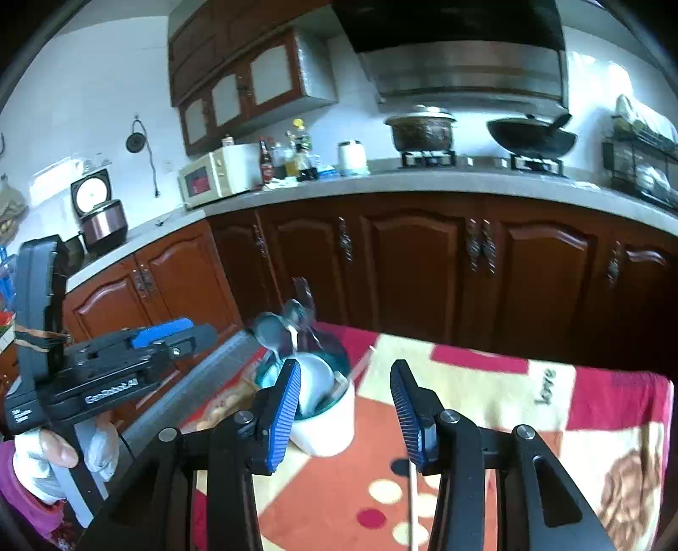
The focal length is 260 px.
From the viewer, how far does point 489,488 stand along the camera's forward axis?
0.222m

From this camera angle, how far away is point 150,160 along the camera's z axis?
1145 mm

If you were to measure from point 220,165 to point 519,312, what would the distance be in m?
1.501

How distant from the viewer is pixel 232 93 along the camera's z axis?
3.228ft

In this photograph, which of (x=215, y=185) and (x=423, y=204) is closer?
(x=423, y=204)

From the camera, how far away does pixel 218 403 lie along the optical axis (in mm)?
431

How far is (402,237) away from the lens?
2.398 ft

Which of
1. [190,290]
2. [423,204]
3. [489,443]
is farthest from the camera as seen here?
[190,290]

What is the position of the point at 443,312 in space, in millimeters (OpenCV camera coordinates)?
(322, 37, 789)

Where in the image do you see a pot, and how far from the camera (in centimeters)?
[422, 127], 66.3 centimeters

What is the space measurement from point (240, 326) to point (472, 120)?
1.612 meters

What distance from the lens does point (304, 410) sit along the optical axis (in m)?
0.288

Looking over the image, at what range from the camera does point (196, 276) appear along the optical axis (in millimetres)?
1151

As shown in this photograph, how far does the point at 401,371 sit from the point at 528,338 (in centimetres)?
79.3

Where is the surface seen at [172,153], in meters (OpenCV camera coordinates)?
(-1.133, -0.988, 1.274)

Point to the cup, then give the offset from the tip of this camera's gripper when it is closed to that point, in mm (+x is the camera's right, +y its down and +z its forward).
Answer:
[324, 430], offset (-20, 112, 145)

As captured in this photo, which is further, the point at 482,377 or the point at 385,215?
the point at 385,215

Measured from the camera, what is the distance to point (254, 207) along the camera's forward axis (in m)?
0.945

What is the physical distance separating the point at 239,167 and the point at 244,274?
0.606 metres

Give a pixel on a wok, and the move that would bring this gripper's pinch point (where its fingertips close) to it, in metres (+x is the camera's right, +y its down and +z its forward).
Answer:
[532, 138], offset (0.558, -0.513, 0.369)
